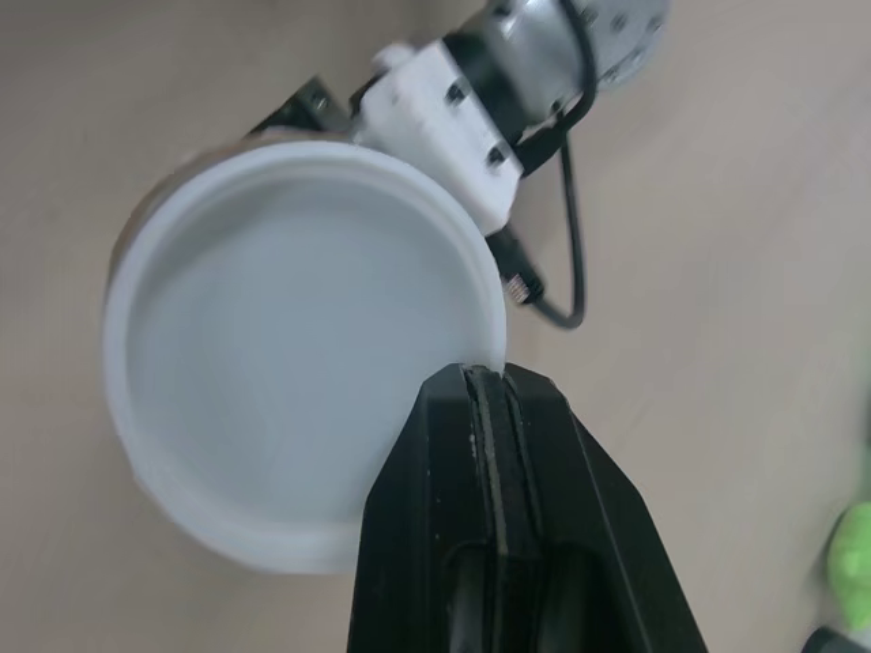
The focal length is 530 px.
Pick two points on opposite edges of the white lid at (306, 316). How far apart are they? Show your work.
Real size ≈ 6.6 cm
Opposite edges: (164, 509), (415, 170)
Size in the image = √((415 - 164)² + (509 - 170)²) = 422 px
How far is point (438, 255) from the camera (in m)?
0.094
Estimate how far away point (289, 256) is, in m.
0.093
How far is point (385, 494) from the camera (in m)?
0.065
